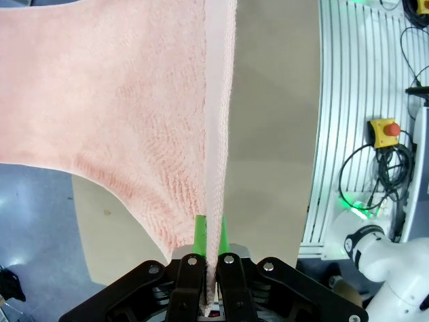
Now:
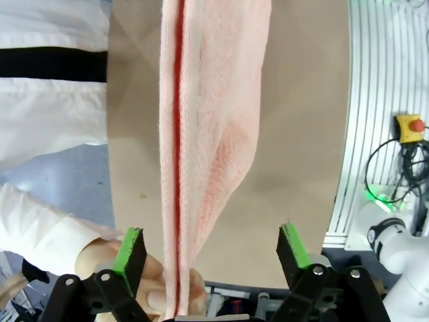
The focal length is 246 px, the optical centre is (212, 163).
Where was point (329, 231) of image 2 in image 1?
[304, 242]
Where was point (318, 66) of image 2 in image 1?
[286, 71]
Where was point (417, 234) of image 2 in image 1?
[396, 240]
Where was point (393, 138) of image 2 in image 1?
[367, 144]
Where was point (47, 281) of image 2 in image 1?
[24, 299]
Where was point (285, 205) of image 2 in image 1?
[255, 218]
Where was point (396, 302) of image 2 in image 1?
[380, 311]
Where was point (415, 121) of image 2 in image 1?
[390, 125]
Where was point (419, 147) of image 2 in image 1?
[394, 152]
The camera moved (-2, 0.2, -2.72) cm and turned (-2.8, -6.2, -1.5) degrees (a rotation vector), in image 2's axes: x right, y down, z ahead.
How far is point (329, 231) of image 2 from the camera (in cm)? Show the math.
Same point in image 1: (304, 242)
Lens distortion: too large to triangulate
Depth by eye ≈ 73.2 cm
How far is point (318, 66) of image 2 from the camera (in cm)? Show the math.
Same point in image 1: (286, 71)
Lens distortion: too large to triangulate
Depth by eye ≈ 48.4 cm
